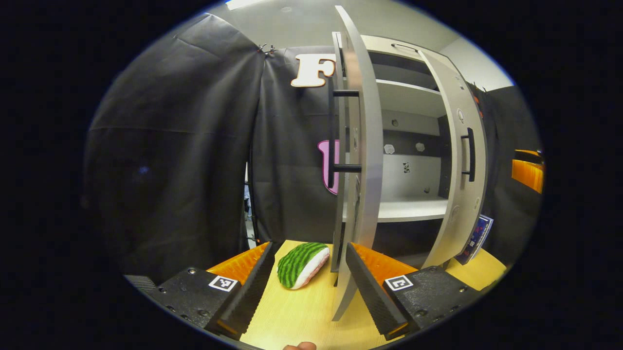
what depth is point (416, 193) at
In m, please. The depth is 0.58 meters.
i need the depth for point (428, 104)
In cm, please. Maybe 40 centimeters.
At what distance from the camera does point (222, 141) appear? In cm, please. That's 49 centimeters.
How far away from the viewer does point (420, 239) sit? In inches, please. 19 inches, roughly.
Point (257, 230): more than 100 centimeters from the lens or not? nope
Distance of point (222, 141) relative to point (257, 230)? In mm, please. About 490 millimeters.
